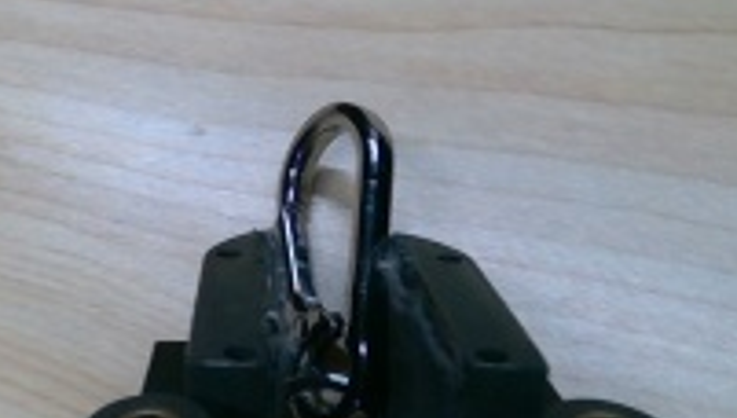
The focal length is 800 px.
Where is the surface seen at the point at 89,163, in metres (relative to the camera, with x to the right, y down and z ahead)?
(-0.045, -0.007, 0.126)

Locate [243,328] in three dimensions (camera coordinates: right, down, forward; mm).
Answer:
(-12, 12, 78)

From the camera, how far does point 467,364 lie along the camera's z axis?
0.073 m

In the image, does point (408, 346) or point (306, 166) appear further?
point (306, 166)

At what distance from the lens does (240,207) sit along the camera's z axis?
0.122 metres

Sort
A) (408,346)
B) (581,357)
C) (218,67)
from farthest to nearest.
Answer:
(218,67)
(581,357)
(408,346)

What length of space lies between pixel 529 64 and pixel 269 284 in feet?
0.216

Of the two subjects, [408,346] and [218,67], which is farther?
[218,67]

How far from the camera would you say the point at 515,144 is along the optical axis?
127 millimetres

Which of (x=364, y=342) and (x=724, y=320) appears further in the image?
(x=724, y=320)

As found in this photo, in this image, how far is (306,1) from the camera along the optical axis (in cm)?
13.9

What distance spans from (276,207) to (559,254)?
0.135 ft

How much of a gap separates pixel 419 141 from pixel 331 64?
0.066 ft

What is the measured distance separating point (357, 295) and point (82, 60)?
71 mm

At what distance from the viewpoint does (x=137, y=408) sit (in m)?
0.070

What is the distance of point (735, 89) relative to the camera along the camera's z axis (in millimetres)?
132

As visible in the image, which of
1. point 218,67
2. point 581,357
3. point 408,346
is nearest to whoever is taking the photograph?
point 408,346

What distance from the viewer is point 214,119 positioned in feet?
0.424

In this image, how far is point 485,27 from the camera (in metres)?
0.137

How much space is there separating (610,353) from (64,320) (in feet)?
0.258

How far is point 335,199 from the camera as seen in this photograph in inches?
4.78

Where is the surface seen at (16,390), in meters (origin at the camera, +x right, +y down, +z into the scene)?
(-0.051, 0.026, 0.109)
